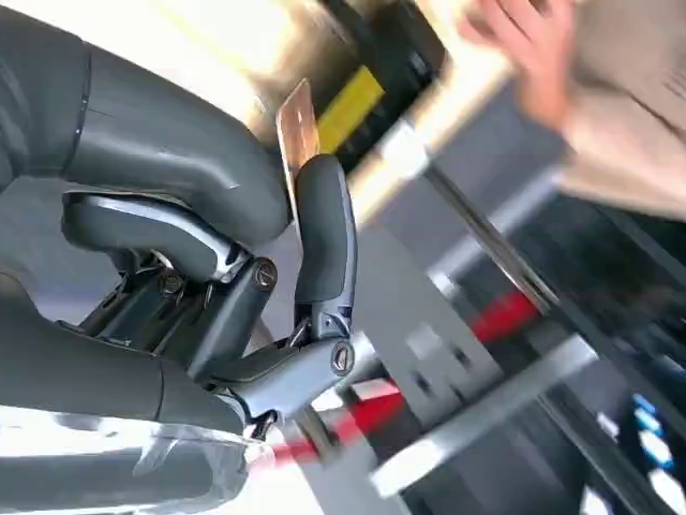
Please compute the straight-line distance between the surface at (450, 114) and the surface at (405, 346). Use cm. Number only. 59.2
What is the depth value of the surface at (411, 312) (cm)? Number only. 107.0
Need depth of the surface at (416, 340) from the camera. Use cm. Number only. 104.5
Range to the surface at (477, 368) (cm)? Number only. 96.6
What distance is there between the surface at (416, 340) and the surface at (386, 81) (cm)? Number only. 74.3
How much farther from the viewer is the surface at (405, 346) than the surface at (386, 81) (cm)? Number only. 65.9
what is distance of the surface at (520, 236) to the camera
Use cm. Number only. 361.5
